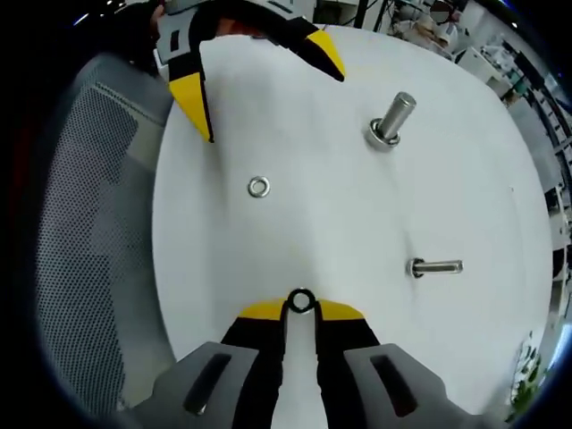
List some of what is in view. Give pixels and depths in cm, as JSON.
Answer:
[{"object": "small washer", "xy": [301, 301], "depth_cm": 13.0}, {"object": "small upright bolt", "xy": [435, 266], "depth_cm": 11.1}]

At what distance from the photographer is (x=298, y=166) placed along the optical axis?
6.48 inches

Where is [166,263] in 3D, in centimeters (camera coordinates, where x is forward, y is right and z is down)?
(14.2, -11.6, 4.1)

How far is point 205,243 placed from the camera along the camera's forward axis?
14.7cm

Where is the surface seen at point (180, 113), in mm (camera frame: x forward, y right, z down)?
(183, -145, -134)

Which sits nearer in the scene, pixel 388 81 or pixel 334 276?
pixel 334 276

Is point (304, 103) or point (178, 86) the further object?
point (304, 103)

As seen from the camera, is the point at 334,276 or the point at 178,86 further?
the point at 334,276

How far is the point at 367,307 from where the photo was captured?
0.449 feet

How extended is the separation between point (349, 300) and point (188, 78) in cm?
19.9

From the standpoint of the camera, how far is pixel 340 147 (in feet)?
0.559

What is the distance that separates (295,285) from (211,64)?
13.35 inches

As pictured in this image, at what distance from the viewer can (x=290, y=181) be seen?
6.34 inches

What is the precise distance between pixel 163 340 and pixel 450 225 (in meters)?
0.326

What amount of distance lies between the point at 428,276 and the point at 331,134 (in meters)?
0.171

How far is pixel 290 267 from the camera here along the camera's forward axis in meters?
0.144

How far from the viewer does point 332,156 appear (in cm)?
16.8

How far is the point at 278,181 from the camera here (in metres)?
0.161
